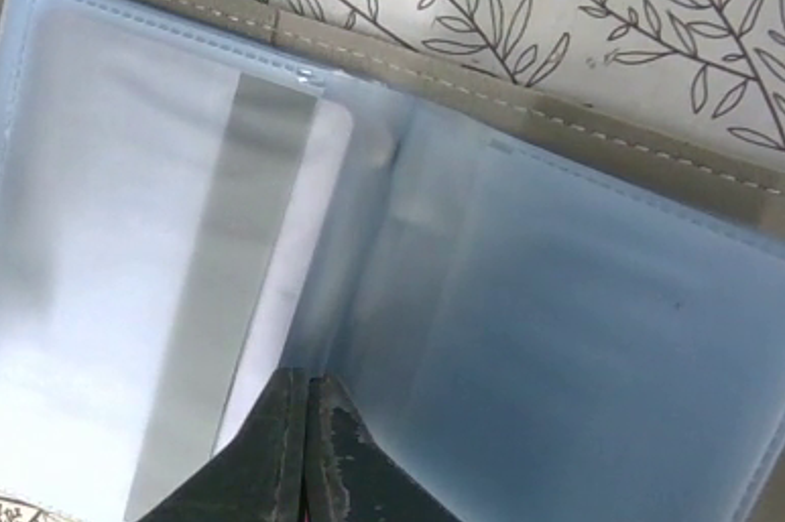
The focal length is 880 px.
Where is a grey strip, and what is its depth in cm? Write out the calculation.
Location: (259, 157)
Edge pixels: (182, 296), (253, 315)
Span in the image = √((253 − 182)² + (315 − 296)²) = 73 px
Actual span ≈ 1.2 cm
Depth = focal length × actual span / span in the image = 880 × 1.2 / 73 = 14.5 cm
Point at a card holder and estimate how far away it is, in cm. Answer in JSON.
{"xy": [236, 212], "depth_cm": 14.2}
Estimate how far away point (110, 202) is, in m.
0.147
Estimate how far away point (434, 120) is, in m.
0.133
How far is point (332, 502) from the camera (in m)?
0.089
